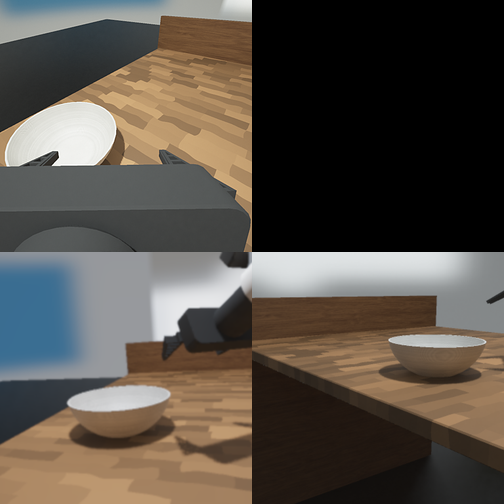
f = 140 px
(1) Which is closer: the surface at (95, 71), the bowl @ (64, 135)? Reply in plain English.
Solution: Of the surface at (95, 71) and the bowl @ (64, 135), nearest the camera position is the bowl @ (64, 135).
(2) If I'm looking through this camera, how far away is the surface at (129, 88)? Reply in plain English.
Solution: The z-distance from the camera to the surface at (129, 88) is 498mm.
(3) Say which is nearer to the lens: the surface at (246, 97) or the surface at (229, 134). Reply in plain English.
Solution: Weighing the surface at (246, 97) against the surface at (229, 134) for camera distance, the nearer is the surface at (229, 134).
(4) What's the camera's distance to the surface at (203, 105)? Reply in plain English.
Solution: Judging by eye, the surface at (203, 105) is 419mm from the camera.
